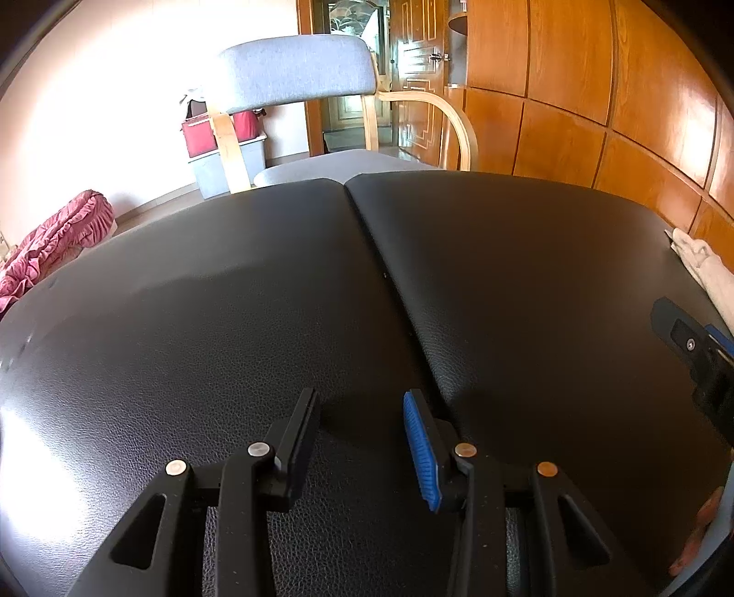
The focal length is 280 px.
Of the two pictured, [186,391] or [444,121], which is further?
[444,121]

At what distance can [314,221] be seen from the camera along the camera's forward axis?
27.3cm

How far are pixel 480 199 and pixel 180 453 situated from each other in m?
0.391

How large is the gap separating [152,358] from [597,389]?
0.317m

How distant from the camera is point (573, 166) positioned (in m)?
0.662

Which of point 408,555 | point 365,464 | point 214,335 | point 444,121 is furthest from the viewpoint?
point 444,121

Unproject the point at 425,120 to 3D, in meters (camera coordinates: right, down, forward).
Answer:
(0.501, -1.513, 1.727)

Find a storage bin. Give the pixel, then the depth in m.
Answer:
[209,173], 1.611 m

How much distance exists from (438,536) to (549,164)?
1159mm

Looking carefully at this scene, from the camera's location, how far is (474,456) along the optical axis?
74 millimetres

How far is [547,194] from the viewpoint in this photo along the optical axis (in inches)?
13.58

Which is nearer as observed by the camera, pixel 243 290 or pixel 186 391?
pixel 186 391

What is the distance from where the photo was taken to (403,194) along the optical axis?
12.39 inches

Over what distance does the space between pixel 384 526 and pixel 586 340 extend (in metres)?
0.191

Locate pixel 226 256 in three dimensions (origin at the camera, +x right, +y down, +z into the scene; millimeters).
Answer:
(-126, -58, 240)

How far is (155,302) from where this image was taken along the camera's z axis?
0.668 feet

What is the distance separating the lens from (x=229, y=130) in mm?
350

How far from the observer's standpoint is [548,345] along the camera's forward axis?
16.4 cm
